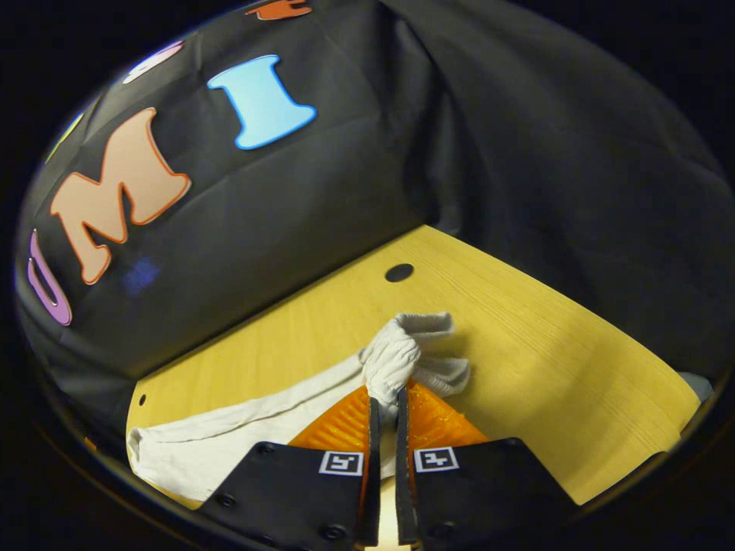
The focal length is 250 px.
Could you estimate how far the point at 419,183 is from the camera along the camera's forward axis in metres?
0.566

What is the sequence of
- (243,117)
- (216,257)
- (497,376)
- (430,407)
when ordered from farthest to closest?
(216,257)
(243,117)
(497,376)
(430,407)

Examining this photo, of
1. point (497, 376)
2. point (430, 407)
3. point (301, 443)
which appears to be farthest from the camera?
point (497, 376)

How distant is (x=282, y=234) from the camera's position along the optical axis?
1.561 ft

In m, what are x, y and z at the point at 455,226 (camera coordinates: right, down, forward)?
(0.248, -0.158, 0.651)

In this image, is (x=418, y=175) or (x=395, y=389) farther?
(x=418, y=175)

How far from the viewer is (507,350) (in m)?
0.248

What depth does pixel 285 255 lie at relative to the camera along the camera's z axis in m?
0.500

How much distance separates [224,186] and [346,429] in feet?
1.588

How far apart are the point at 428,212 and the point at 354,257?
241mm

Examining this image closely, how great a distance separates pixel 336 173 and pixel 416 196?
221 millimetres

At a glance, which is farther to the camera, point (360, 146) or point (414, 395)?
point (360, 146)

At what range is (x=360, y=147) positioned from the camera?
43.9 centimetres

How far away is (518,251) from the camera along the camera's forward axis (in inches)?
22.00

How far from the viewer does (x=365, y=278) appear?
1.684ft

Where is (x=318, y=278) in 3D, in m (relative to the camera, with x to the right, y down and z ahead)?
(-0.117, 0.009, 0.575)

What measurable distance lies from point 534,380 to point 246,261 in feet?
1.771

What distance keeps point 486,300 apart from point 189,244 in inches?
22.38

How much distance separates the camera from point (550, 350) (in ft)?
0.713

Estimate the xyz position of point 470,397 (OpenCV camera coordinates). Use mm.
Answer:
(109, 150, 218)

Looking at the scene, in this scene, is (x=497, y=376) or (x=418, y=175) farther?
(x=418, y=175)

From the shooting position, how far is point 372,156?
46.2cm

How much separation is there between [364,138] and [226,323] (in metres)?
0.567
